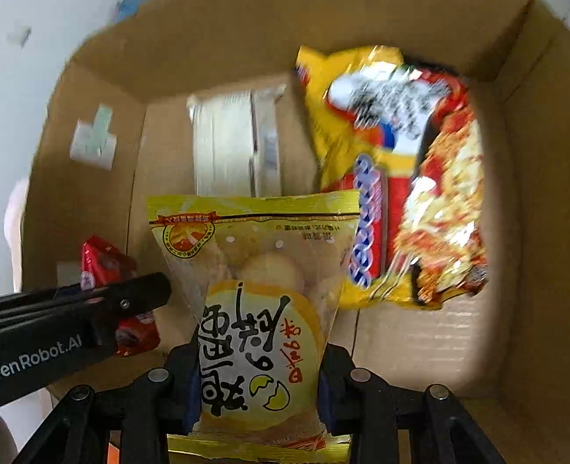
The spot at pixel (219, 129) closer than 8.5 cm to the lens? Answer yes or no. no
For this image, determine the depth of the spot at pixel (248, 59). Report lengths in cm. About 17 cm from the camera.
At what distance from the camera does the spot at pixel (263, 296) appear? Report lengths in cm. Somewhere near 9 cm.
